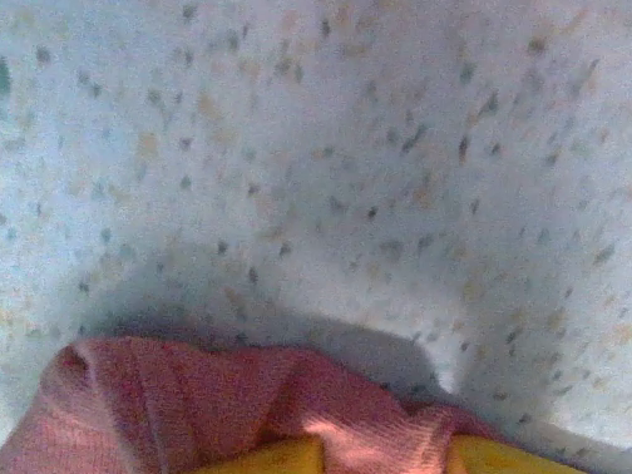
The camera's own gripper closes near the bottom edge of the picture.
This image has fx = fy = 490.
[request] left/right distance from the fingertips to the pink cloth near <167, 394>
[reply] Left 3.5 cm
